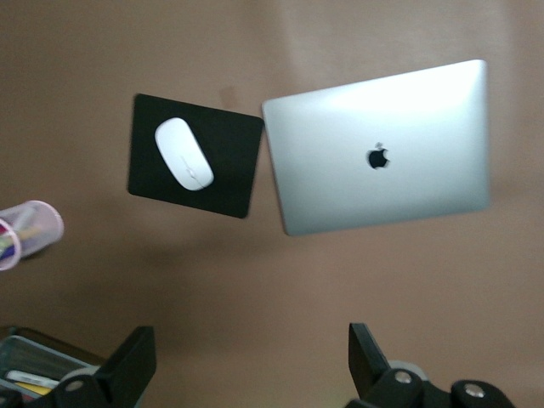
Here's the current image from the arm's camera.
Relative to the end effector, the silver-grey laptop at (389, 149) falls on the right.
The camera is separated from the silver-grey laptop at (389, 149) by 18.6 inches.
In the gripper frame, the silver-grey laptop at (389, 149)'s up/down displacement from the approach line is 4.7 inches up.
